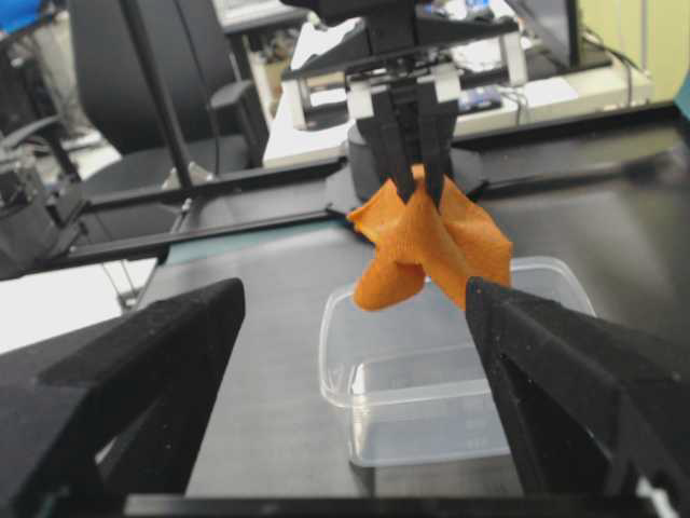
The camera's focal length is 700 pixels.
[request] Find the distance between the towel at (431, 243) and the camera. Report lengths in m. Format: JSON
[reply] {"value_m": 0.377}
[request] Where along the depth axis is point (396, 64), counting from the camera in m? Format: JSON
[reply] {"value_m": 0.411}
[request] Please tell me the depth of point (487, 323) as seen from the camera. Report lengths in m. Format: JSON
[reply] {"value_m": 0.139}
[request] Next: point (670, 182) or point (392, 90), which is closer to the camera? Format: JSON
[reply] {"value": "point (392, 90)"}
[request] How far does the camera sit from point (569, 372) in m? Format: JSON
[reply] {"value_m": 0.098}
